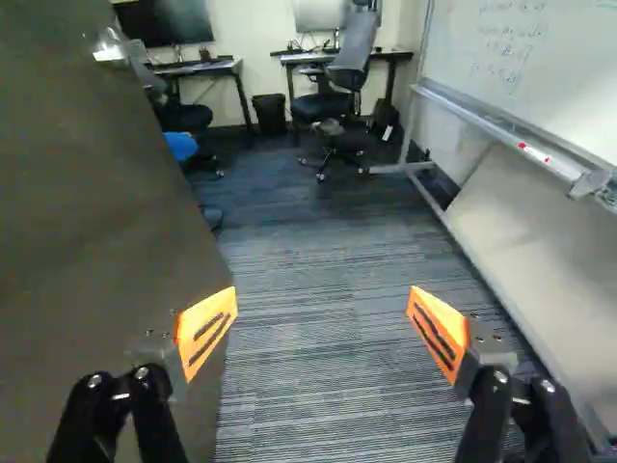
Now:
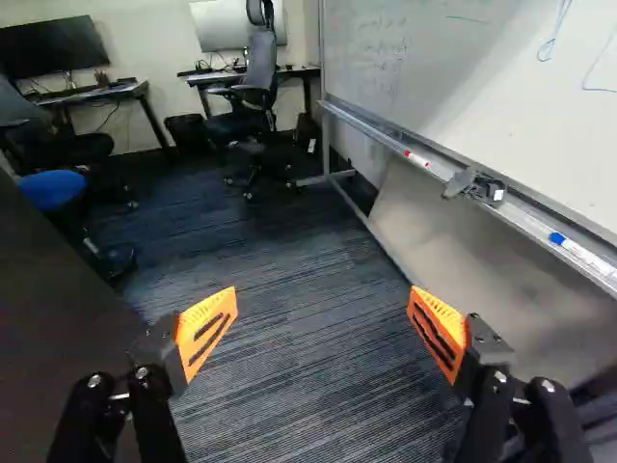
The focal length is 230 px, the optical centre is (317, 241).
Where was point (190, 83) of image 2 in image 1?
[282, 62]
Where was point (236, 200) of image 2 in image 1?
[310, 179]
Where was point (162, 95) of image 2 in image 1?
[251, 74]
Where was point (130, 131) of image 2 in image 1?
[222, 106]
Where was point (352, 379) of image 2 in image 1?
[413, 365]
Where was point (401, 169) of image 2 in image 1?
[496, 166]
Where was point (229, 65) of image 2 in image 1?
[319, 46]
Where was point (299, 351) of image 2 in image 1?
[363, 328]
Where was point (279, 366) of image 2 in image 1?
[343, 336]
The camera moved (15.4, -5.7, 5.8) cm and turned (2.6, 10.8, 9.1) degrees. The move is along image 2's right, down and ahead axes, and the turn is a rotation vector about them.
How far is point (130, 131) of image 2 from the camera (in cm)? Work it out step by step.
Same point in image 1: (222, 106)
Lens distortion: small
Corrected for the turn = (222, 106) rotated by (-2.6, -10.8, -9.1) degrees = (148, 127)
Shift in x = 148 - 130 = 18 px
Pixels from centre = 148 - 317 = -169 px
Depth = (focal length · move right - pixels from centre · move ahead) / shift = (230 · 15.4 - (-169) · 5.8) / 18 = (3542 - (-980.2)) / 18 = 4522.2 / 18 = 251.2 cm
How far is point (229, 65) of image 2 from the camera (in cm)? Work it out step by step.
Same point in image 1: (319, 46)
Lens distortion: small
Corrected for the turn = (319, 46) rotated by (-2.6, -10.8, -9.1) degrees = (246, 64)
Shift in x = 246 - 229 = 17 px
Pixels from centre = 246 - 317 = -71 px
Depth = (focal length · move right - pixels from centre · move ahead) / shift = (230 · 15.4 - (-71) · 5.8) / 17 = (3542 - (-411.8)) / 17 = 3953.8 / 17 = 232.6 cm
